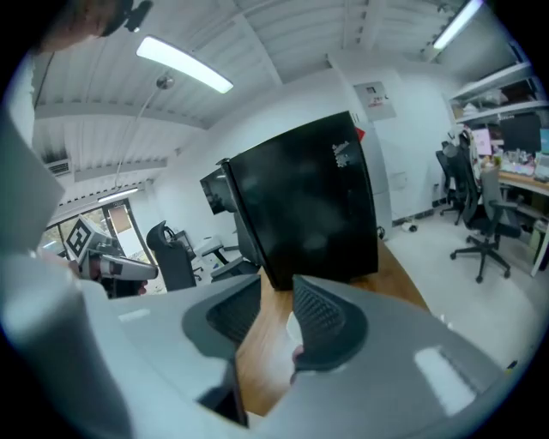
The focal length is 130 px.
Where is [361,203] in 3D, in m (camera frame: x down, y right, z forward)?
(-0.028, 0.208, 0.282)

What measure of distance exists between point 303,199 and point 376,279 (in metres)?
0.353

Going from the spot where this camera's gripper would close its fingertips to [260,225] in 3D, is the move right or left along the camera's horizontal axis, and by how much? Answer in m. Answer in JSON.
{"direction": "left", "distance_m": 0.040}

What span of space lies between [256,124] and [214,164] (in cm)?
113.3

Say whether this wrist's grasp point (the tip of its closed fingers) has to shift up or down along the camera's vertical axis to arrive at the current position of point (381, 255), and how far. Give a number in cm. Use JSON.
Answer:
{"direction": "down", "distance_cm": 10.6}

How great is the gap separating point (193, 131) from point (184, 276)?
3.028m

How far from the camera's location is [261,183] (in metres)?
0.334

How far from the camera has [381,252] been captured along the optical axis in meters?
0.422

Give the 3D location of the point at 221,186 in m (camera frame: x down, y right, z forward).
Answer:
(-0.471, -0.907, 2.018)

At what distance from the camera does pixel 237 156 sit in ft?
1.079

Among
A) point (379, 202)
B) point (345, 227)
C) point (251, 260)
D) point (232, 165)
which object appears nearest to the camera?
point (345, 227)

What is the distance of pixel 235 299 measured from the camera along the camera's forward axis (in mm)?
69

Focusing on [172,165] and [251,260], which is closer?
[251,260]

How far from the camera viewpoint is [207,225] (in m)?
2.881

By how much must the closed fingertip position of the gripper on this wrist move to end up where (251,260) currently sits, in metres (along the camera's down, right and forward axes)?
(0.352, -0.213, 0.996)

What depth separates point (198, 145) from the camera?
2.362 metres

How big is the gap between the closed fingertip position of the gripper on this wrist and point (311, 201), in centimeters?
24.3

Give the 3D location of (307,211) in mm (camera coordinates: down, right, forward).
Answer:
(-9, 79, 324)

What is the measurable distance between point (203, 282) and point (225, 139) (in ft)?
8.630

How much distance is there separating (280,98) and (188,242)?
4155 mm

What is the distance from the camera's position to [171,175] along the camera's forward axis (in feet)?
9.466

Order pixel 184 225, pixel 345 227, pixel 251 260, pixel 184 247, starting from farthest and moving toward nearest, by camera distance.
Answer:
1. pixel 184 225
2. pixel 251 260
3. pixel 184 247
4. pixel 345 227

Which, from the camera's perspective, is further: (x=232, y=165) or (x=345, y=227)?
(x=232, y=165)

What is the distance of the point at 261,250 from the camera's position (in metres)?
0.405

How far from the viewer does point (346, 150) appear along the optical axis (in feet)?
0.838

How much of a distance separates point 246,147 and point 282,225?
2137 millimetres

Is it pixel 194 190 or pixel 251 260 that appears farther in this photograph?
pixel 194 190
